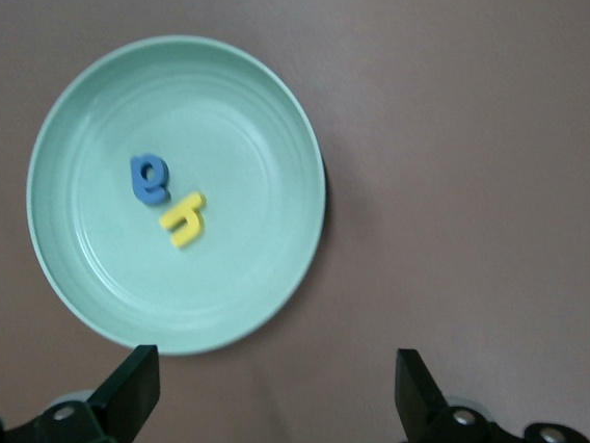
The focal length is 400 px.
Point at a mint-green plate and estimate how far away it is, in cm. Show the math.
Position in the image: (278, 137)
Edges: (176, 36), (176, 355)
Apparent span = 355 - 36 = 319 px
Actual span ≈ 20.0 cm
Depth = focal length * actual span / apparent span = 400 * 20.0 / 319 = 25.1 cm
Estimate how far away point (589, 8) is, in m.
0.246
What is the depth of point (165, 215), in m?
0.267
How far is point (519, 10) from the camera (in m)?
0.251
